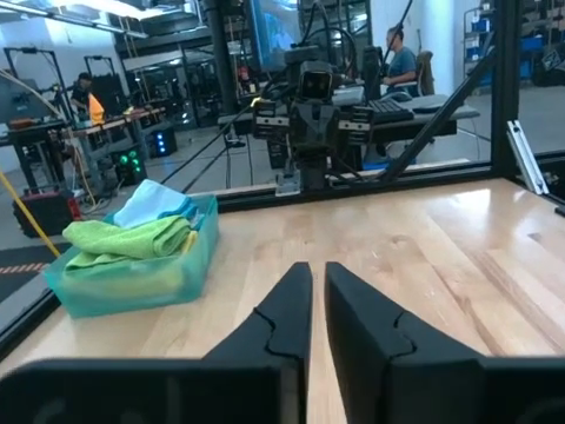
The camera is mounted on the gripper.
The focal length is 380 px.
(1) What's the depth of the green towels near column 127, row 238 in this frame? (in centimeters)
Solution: 46.9
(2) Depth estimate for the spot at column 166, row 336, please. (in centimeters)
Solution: 41.2
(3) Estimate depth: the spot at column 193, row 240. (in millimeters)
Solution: 513
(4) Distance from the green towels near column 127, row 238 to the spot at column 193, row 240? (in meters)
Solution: 0.084
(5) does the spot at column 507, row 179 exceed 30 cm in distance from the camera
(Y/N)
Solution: Y
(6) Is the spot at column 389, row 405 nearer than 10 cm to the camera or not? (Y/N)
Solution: Y
